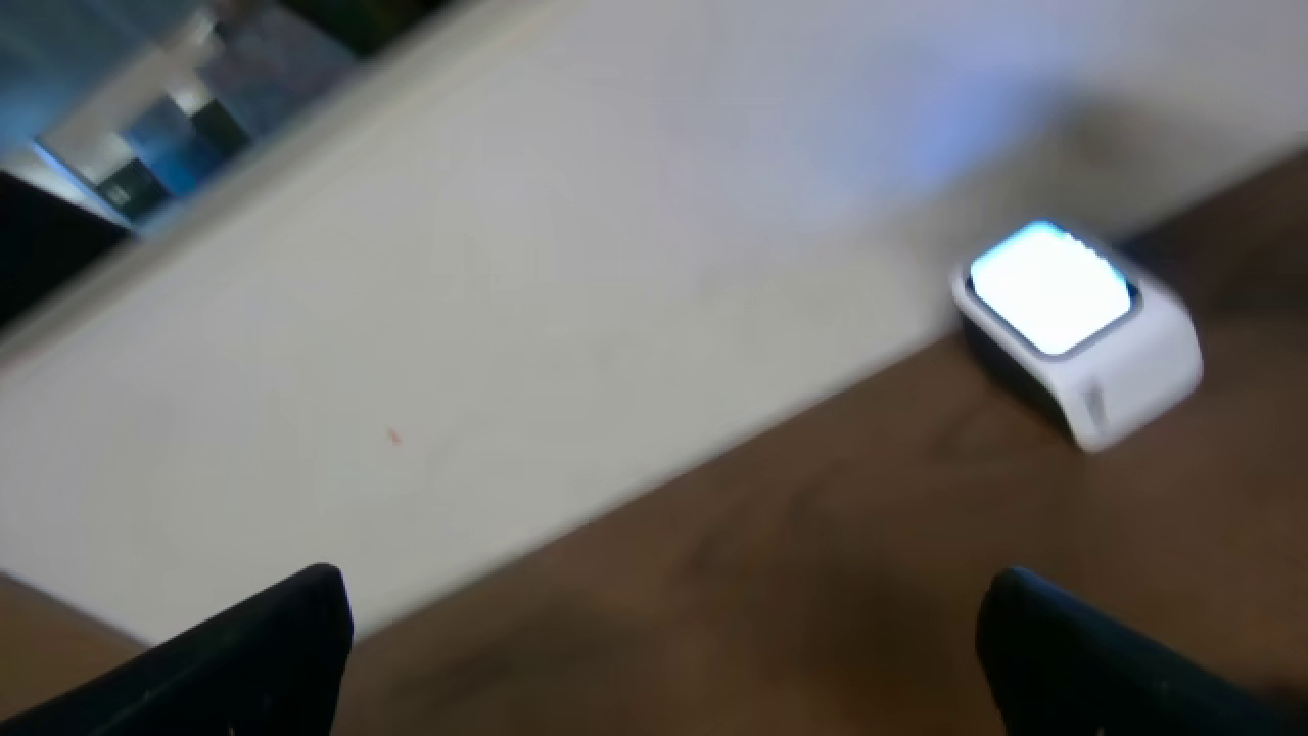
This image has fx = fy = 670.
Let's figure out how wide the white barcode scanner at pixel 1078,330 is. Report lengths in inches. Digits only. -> 3.9
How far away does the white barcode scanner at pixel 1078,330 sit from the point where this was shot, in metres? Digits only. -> 0.392
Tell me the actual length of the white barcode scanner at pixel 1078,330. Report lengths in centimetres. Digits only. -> 14.2
